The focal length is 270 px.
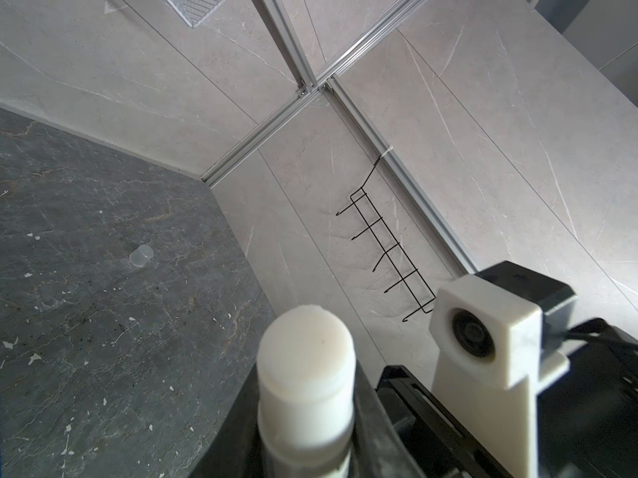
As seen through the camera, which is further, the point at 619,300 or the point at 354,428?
the point at 619,300

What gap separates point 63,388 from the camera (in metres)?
0.269

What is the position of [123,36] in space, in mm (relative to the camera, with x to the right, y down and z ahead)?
(-318, -307, 405)

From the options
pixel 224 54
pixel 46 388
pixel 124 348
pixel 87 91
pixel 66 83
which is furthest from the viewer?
pixel 224 54

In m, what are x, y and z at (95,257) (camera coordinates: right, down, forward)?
(-0.320, 0.024, 0.369)

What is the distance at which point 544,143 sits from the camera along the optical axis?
63.7 cm

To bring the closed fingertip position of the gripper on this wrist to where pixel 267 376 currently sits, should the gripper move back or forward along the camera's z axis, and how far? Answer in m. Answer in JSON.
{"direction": "back", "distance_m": 0.037}

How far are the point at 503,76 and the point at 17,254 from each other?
96.6cm

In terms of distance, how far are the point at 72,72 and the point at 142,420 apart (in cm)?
49.8

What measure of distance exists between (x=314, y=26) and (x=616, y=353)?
2.366ft

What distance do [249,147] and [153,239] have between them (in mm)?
425

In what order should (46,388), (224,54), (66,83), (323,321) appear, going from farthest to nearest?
1. (224,54)
2. (66,83)
3. (46,388)
4. (323,321)

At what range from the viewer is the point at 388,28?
726 mm

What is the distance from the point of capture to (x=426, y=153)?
70.3 cm

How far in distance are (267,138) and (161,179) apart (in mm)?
339

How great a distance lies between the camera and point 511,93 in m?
0.658

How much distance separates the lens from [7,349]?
0.246 meters

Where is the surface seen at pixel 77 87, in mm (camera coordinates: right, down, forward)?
(-410, -240, 423)

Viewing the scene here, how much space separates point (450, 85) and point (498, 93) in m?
0.112

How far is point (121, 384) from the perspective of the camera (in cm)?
31.5

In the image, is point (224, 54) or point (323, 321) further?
point (224, 54)

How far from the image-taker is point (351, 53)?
74.4 cm

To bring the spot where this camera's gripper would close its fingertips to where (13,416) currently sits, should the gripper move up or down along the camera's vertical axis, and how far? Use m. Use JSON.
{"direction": "down", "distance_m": 0.099}

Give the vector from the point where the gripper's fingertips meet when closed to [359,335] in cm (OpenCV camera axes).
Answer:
(11.2, 19.3, 63.2)

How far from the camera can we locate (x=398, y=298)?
70.6 centimetres

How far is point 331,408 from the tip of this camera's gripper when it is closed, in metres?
0.040
